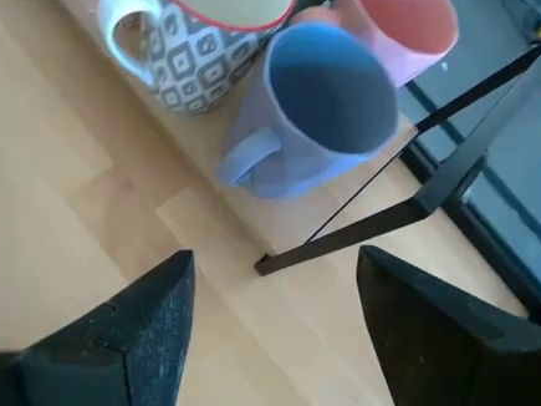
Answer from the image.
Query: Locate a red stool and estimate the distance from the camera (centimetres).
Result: I don't see any red stool in this image.
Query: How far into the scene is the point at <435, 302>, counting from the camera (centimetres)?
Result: Roughly 7.6 centimetres from the viewpoint.
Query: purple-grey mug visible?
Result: yes
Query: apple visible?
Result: no
